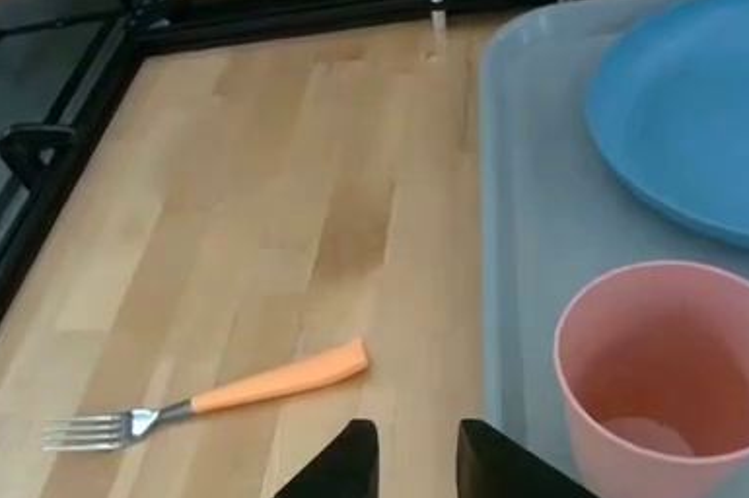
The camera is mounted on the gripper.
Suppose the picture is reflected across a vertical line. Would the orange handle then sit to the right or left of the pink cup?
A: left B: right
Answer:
B
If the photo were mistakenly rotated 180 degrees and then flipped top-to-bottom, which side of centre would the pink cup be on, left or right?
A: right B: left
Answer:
B
